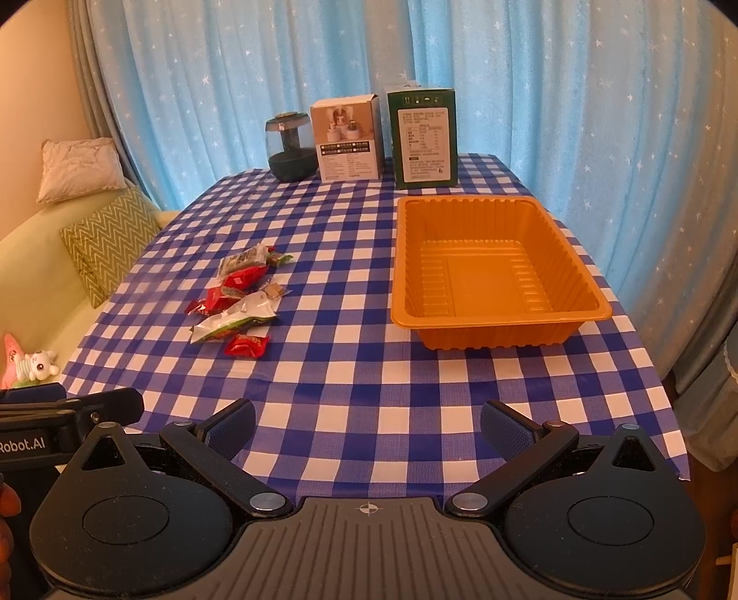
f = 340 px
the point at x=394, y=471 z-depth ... 26.5 cm.
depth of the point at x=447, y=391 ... 31.8 cm.
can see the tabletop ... Yes.
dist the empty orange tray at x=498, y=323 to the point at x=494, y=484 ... 24.6 cm.
